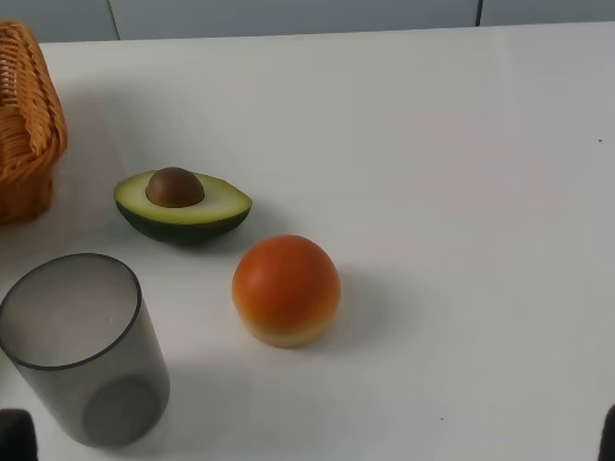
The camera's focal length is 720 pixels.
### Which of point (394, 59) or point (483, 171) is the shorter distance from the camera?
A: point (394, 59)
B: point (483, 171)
B: point (483, 171)

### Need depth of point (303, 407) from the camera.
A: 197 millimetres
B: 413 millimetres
B: 413 millimetres

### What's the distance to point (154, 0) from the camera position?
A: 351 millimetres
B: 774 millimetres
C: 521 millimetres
B: 774 millimetres

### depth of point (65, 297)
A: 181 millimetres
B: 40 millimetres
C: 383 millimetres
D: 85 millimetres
C: 383 millimetres

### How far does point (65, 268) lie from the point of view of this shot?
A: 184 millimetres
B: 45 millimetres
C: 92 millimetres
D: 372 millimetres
D: 372 millimetres

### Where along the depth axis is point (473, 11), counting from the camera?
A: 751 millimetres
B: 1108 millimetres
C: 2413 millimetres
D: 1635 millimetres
A: 751 millimetres

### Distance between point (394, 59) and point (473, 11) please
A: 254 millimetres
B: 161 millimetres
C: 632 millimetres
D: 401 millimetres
B: 161 millimetres

